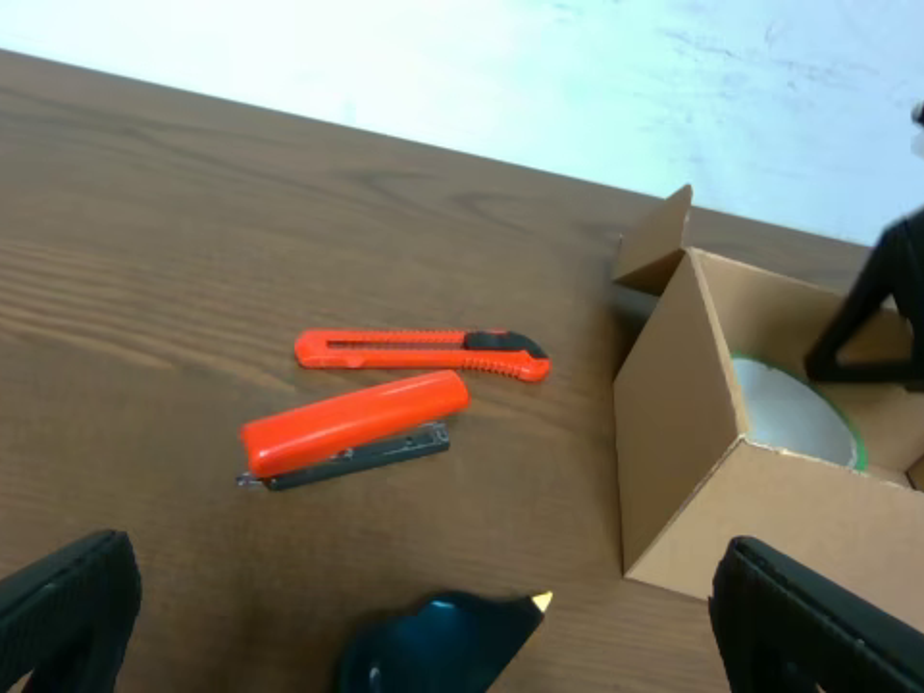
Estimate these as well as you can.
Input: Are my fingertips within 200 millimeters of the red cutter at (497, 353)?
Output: no
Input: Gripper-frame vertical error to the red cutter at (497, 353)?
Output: down by 90 millimeters
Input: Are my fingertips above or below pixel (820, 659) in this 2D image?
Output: above
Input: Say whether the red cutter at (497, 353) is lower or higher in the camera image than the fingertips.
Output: higher
